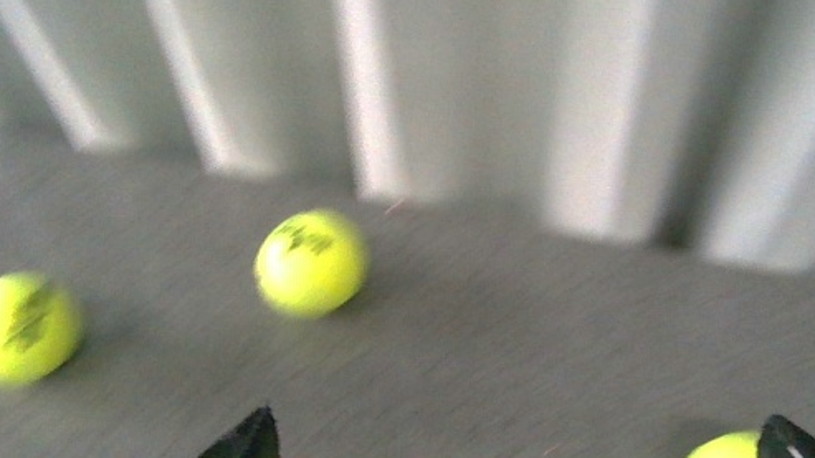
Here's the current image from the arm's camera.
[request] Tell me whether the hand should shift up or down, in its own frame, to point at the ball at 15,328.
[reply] Shift down.
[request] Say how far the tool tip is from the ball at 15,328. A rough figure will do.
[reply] 0.43 m away.
